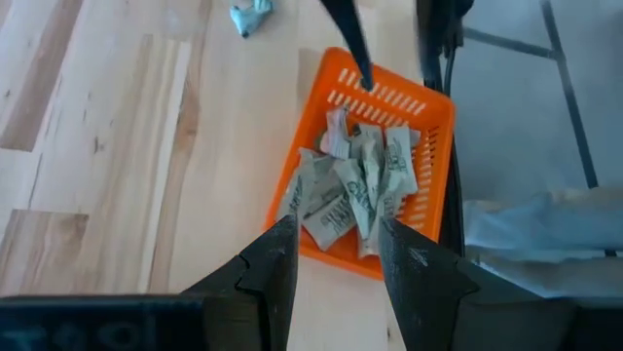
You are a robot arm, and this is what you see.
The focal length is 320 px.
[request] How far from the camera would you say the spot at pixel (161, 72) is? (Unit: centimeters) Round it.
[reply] 25 centimeters
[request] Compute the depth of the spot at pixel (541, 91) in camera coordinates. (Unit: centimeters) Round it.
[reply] 161 centimeters
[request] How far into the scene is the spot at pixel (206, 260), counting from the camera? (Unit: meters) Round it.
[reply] 0.22 meters
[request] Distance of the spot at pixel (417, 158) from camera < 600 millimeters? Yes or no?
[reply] Yes
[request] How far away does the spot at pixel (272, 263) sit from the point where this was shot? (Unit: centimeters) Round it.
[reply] 7 centimeters
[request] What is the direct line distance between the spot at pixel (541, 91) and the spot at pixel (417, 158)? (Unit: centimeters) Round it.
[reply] 178 centimeters
